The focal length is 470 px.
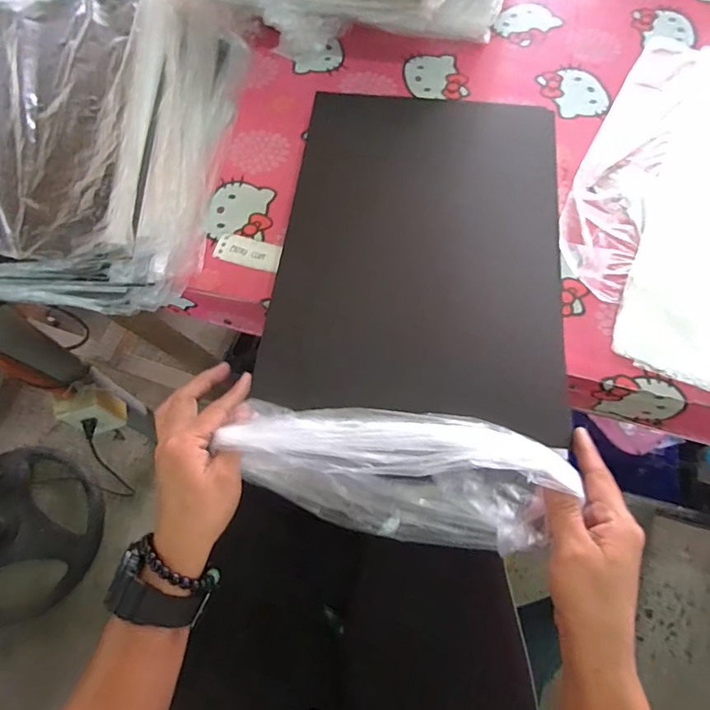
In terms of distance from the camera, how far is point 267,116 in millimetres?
548

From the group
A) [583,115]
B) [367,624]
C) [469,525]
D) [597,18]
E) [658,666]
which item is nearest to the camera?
[469,525]

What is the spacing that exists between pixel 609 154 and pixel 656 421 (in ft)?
0.940

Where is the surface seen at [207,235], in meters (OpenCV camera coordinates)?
(-0.150, -0.121, 0.480)

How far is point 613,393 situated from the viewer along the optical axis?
42.9 cm

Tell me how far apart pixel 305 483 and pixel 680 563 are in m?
1.145

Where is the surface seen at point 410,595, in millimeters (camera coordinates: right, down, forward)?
(55, 237, 466)

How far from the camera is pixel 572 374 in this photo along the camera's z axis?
1.406ft

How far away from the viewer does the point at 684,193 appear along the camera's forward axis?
482 millimetres

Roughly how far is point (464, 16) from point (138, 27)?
14.36 inches

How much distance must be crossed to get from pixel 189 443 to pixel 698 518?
3.305 feet

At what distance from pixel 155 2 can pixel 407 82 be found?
30.0 centimetres

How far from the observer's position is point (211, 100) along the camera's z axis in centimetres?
52.7

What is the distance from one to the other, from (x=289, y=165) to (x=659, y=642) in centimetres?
127.0

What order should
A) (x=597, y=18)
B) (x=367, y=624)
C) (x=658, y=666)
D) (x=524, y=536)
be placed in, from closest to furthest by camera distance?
(x=524, y=536)
(x=367, y=624)
(x=597, y=18)
(x=658, y=666)

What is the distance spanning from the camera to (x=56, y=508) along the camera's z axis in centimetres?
122.5

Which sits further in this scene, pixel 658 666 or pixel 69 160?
pixel 658 666

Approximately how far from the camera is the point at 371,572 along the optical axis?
0.477 m

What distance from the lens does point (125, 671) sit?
30.4 centimetres

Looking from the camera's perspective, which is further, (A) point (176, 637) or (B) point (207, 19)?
(B) point (207, 19)

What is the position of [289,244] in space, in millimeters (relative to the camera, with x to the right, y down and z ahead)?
(-61, -104, 444)

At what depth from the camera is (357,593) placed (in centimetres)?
47.3
